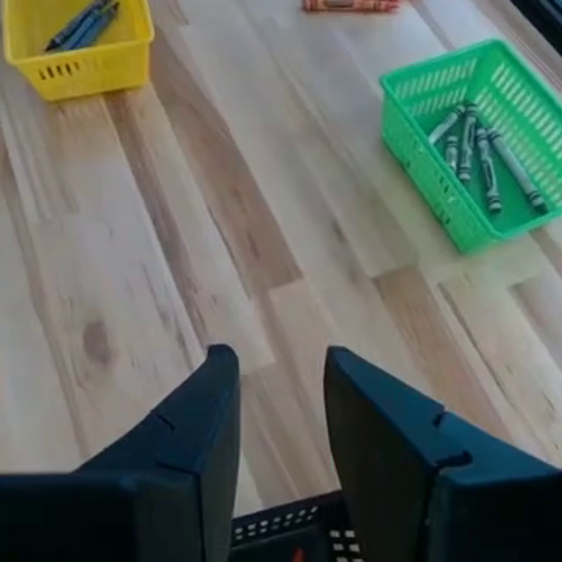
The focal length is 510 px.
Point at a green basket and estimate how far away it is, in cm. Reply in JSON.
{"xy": [483, 75], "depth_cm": 41.1}
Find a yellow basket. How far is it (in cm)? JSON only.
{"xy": [97, 69], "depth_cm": 40.5}
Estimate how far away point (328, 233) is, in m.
0.385
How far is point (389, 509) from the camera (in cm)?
7.1
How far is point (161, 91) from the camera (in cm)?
43.9
